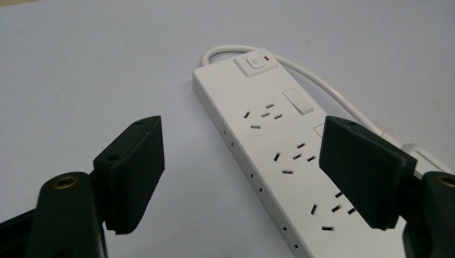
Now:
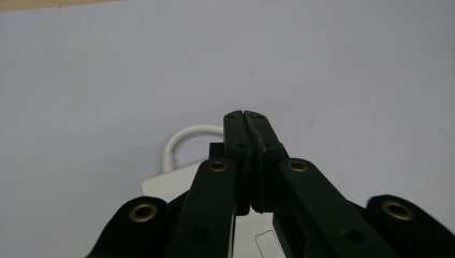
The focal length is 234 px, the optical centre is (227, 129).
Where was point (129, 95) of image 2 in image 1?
[167, 35]
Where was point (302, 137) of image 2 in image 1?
[303, 49]
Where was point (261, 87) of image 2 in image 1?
[265, 23]
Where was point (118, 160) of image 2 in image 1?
[169, 72]
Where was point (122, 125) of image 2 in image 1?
[166, 53]
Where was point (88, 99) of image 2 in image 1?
[137, 40]
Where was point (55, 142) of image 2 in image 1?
[119, 66]
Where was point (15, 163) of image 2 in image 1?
[94, 80]
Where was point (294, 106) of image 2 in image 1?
[293, 33]
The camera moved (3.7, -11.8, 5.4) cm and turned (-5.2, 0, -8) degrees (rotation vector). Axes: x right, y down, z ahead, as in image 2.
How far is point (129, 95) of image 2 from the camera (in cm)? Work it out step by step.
In image 1: (167, 35)
Lens distortion: small
With the camera's turn undone = (167, 35) rotated by (5.2, 0, 8) degrees = (180, 1)
Disparity in y = 1 − 95 = -94 px
Pixels from centre = 1 − 129 = -128 px
Depth = (focal length × move down − pixels from centre × move ahead) ÷ disparity = (234 × (-11.8) − (-128) × 5.4) ÷ (-94) = (-2761.2 − (-691.2)) ÷ (-94) = -2070 ÷ (-94) = 22.0 cm
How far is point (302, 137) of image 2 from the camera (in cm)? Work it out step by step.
In image 1: (303, 49)
Lens distortion: small
With the camera's turn undone = (303, 49) rotated by (5.2, 0, 8) degrees = (318, 36)
Disparity in y = 36 − 137 = -101 px
Pixels from centre = 36 − 129 = -93 px
Depth = (focal length × move down − pixels from centre × move ahead) ÷ disparity = (234 × (-11.8) − (-93) × 5.4) ÷ (-101) = (-2761.2 − (-502.2)) ÷ (-101) = -2259 ÷ (-101) = 22.4 cm
